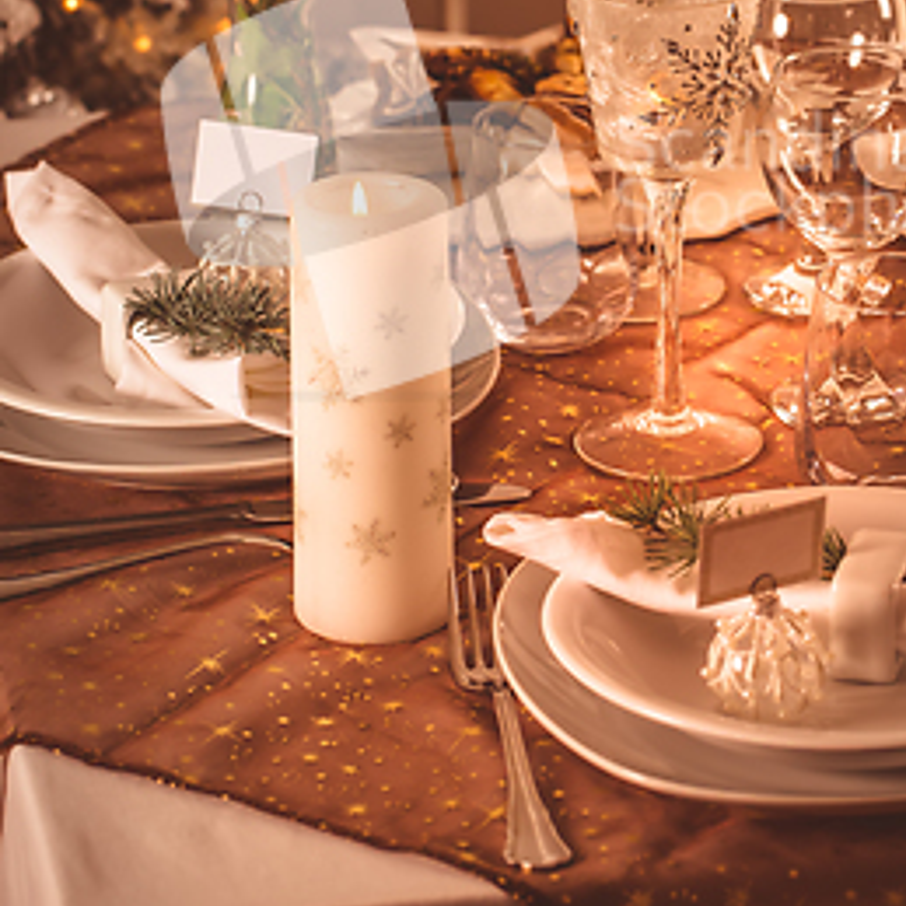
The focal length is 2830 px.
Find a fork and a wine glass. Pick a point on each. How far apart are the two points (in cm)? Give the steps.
Fork: pixel (491, 680), depth: about 110.4 cm
Wine glass: pixel (669, 141), depth: about 123.4 cm
Gap in the image plane: about 22.2 cm
Depth gap = 123.4 - 110.4 = 13.0 cm
Distance = sqrt(gap in the image plane^2 + depth gap^2) = sqrt(22.2^2 + 13.0^2) = 25.7 cm
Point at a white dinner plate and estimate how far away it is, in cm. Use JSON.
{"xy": [851, 711], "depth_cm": 106.1}
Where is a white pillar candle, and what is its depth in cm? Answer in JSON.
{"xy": [372, 407], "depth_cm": 112.4}
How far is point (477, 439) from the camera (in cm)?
129.4
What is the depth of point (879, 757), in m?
1.035
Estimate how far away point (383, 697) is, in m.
1.105
